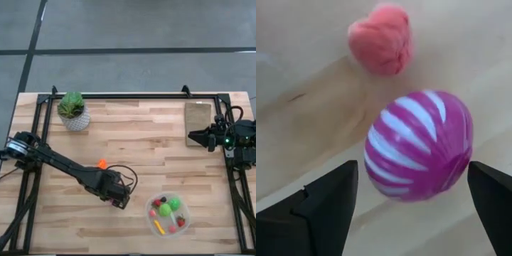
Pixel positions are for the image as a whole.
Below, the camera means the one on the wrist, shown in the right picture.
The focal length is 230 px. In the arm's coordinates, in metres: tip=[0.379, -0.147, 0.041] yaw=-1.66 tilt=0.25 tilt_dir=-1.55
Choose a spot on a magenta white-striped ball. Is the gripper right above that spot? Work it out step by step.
Magenta white-striped ball: at (417, 145)
Spot straight below the gripper: (414, 170)
Gap right in the picture ≈ -0.005 m
Gap up in the picture ≈ 0.020 m
Picture right, in the arm's axes = (cos(yaw), sin(yaw)) = (cos(-1.66), sin(-1.66)) = (-0.089, -0.996)
Picture up, in the arm's axes = (-sin(yaw), cos(yaw)) = (0.996, -0.089)
Move = gap right × picture right + gap up × picture up = -0.005 × (-0.089, -0.996) + 0.020 × (0.996, -0.089) = (0.020, 0.003) m
New position = tip + move = (0.379, -0.147) + (0.020, 0.003) = (0.399, -0.144) m
Distance to move = √(0.020² + 0.003²) = 0.02022 m
Lined up (within 0.02 m)? 0.02022 ≥ 0.02, so no
